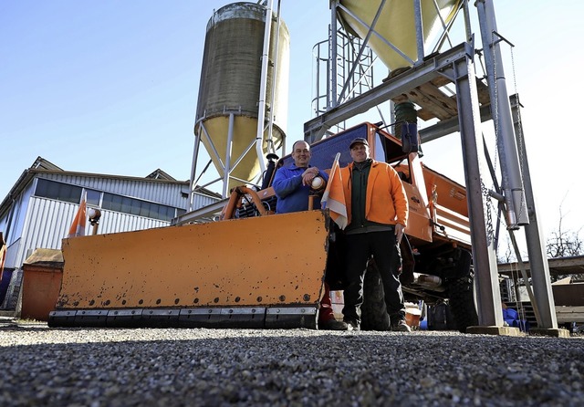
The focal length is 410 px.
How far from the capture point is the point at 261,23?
41.1 feet

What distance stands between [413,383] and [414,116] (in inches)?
200

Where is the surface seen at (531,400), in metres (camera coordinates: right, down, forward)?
(0.66, 0.54, 1.13)

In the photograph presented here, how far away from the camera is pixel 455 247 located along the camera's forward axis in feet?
17.4

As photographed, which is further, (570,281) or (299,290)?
(570,281)

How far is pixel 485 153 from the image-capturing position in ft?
18.4

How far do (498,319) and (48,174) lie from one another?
717 inches

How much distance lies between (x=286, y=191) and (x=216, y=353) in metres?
2.39

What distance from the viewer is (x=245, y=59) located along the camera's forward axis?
38.8ft

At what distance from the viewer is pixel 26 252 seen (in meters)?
15.8

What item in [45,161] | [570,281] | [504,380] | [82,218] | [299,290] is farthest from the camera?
[45,161]

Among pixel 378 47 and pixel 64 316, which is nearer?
pixel 64 316

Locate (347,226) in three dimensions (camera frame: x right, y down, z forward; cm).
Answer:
(53, 22, 400)

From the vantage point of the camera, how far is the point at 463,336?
10.6 feet

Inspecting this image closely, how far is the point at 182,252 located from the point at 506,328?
131 inches

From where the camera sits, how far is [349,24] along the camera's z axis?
7.91m

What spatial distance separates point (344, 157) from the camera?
187 inches

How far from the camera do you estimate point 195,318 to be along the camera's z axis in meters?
3.55

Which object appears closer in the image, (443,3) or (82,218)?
(82,218)

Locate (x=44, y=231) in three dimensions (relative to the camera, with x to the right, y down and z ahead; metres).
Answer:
(-9.82, 1.10, 16.39)

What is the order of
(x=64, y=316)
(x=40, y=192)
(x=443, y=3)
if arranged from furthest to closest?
(x=40, y=192) → (x=443, y=3) → (x=64, y=316)

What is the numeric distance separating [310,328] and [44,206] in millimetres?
16890

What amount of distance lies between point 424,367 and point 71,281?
13.1 feet
